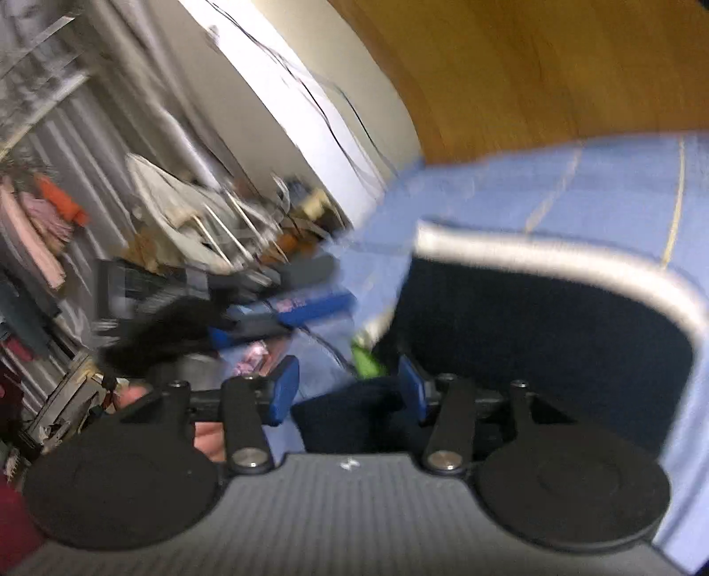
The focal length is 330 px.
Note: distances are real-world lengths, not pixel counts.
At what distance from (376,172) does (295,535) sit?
26.86 inches

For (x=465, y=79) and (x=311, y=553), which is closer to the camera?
(x=311, y=553)

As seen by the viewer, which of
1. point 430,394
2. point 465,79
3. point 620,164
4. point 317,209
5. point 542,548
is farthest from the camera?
point 317,209

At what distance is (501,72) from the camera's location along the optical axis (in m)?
0.316

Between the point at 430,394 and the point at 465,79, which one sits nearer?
the point at 430,394

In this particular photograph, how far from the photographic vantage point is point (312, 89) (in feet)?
1.972

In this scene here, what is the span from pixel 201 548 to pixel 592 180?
392 millimetres

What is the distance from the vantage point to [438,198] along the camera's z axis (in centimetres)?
45.1

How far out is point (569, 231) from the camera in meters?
0.247

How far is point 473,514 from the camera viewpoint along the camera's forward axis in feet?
0.146

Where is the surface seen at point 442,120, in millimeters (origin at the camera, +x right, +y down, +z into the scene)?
(127, -265, 437)

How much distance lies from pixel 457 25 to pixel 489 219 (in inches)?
10.62

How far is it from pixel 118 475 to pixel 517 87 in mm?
470

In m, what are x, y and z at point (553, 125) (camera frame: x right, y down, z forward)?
(0.240, -0.210, 0.313)

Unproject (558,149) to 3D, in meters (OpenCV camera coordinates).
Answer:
(0.252, -0.186, 0.330)

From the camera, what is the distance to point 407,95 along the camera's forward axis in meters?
0.447

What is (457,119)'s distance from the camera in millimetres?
417

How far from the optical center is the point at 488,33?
0.288 m

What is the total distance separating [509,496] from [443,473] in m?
0.015

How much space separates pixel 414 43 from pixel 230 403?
1.651ft

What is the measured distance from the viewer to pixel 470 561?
35 mm

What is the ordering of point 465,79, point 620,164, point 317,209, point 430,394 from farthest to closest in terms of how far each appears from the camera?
point 317,209
point 465,79
point 620,164
point 430,394
